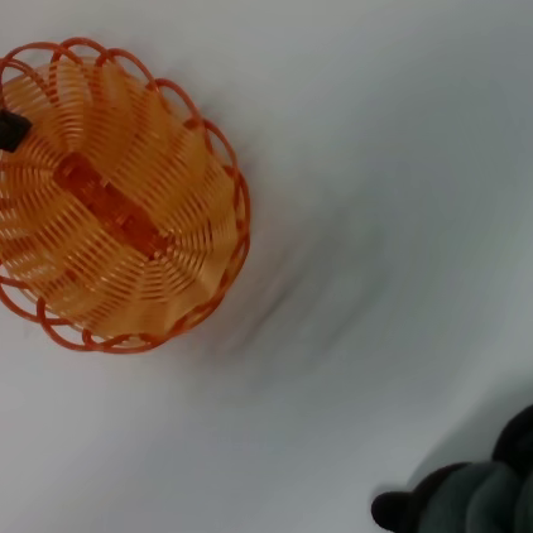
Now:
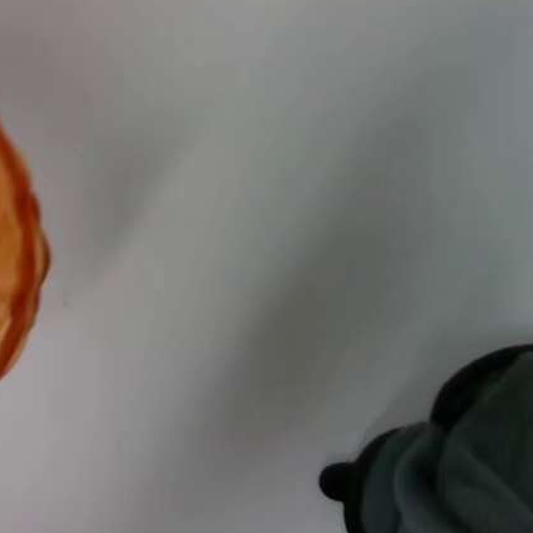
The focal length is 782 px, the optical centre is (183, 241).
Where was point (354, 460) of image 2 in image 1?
[410, 491]
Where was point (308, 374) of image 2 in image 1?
[368, 398]
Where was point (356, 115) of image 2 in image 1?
[443, 134]
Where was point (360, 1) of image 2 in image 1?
[458, 15]
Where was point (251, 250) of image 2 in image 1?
[319, 264]
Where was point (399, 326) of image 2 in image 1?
[468, 357]
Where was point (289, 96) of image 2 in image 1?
[374, 107]
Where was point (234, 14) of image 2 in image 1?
[322, 15]
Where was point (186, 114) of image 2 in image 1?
[262, 115]
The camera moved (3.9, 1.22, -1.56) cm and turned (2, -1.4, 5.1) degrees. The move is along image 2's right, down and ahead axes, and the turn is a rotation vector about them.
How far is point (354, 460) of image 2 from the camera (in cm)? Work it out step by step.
Same point in image 1: (410, 491)
Lens distortion: small
With the camera's turn undone = (410, 491) rotated by (-2, 1.4, -5.1) degrees = (457, 501)
Parallax in x = 457 - 354 = 103 px
Pixels from centre = 457 - 183 = 274 px
Depth = (focal length * move right - pixels from centre * move ahead) / parallax = (782 * 3.9 - 274 * (-1.56)) / 103 = (3049.8 - (-427.44)) / 103 = 3477.24 / 103 = 33.8 cm
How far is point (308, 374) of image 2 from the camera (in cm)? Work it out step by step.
Same point in image 1: (368, 398)
Lens distortion: small
With the camera's turn undone = (368, 398) rotated by (-2, 1.4, -5.1) degrees = (404, 409)
Parallax in x = 404 - 308 = 96 px
Pixels from centre = 404 - 183 = 221 px
Depth = (focal length * move right - pixels from centre * move ahead) / parallax = (782 * 3.9 - 221 * (-1.56)) / 96 = (3049.8 - (-344.76)) / 96 = 3394.56 / 96 = 35.4 cm
